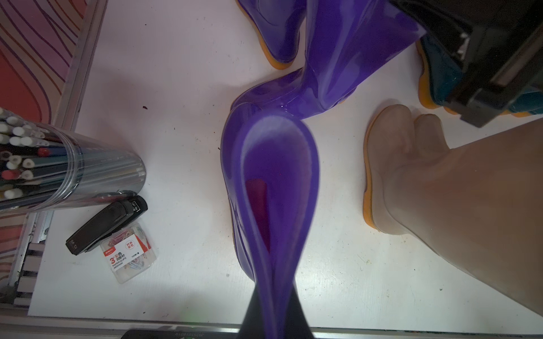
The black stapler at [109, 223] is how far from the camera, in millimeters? Approximately 276 mm.
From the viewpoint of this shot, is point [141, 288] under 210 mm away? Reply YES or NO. NO.
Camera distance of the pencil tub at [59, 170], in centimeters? Approximately 17.4 cm.
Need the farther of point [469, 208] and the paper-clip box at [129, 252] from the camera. The paper-clip box at [129, 252].
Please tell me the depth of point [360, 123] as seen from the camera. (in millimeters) Approximately 413 mm.
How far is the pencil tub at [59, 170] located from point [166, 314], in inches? Approximately 10.4 in.
